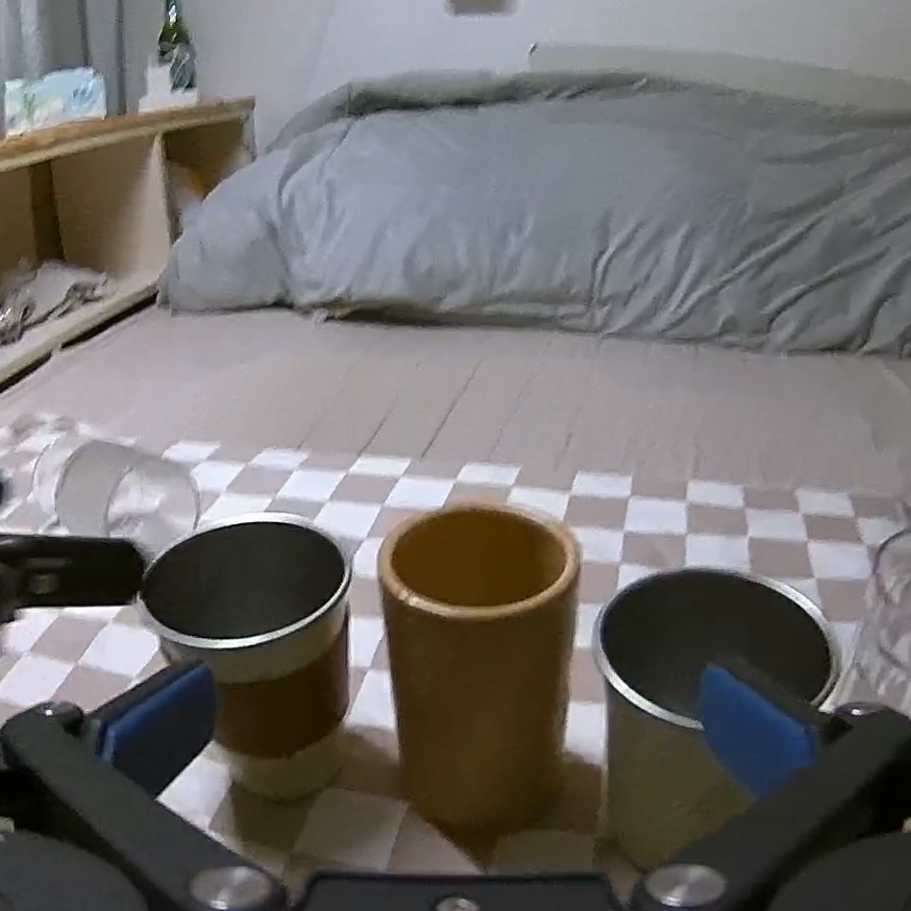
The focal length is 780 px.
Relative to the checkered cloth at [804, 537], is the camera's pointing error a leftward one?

yes

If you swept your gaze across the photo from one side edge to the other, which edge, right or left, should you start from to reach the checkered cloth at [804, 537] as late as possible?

left

